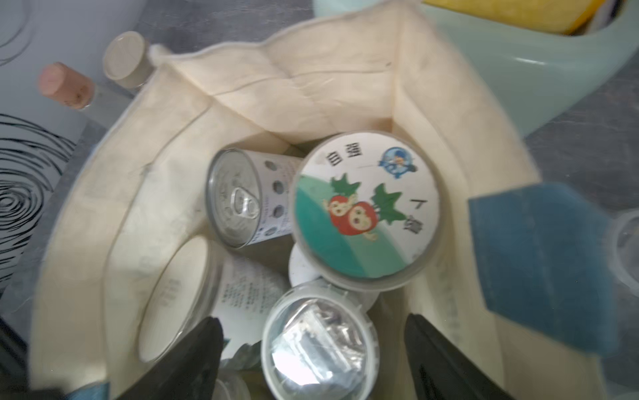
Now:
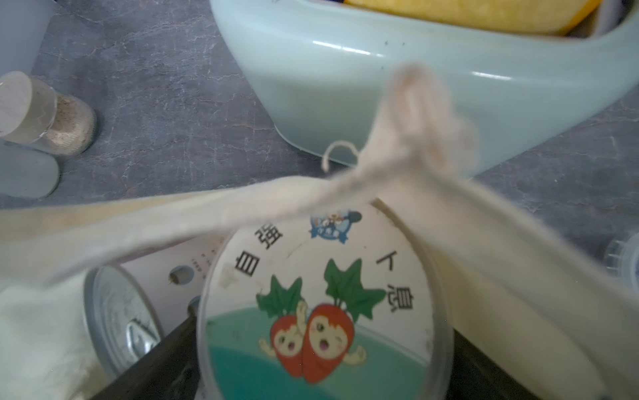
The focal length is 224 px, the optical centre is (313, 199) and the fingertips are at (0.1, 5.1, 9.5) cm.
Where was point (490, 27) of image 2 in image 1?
[515, 25]
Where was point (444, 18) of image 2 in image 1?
[483, 16]
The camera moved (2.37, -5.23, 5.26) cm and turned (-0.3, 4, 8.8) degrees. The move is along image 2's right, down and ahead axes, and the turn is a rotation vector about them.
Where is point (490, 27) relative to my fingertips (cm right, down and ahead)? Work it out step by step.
Same point in image 1: (515, 25)
Lens distortion: small, but non-square pixels can throw off triangulation
Depth ~ 10.1 cm
Right of the camera ~ 8.0 cm
Down from the camera ~ -7.2 cm
Offset = (right, down, depth) - fingertips = (8.0, -7.2, 10.1) - (0.1, 5.1, 9.5) = (7.9, -12.3, 0.6) cm
Would the fingertips close on that exact spot? no
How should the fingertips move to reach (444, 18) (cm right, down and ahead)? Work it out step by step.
Same point in image 1: (483, 16)
Lens distortion: small, but non-square pixels can throw off triangulation
Depth ~ 10.3 cm
Right of the camera ~ 6.0 cm
Down from the camera ~ -7.8 cm
Offset = (right, down, depth) - fingertips = (6.0, -7.8, 10.3) - (0.1, 5.1, 9.5) = (5.9, -12.9, 0.8) cm
Would the fingertips close on that exact spot? no
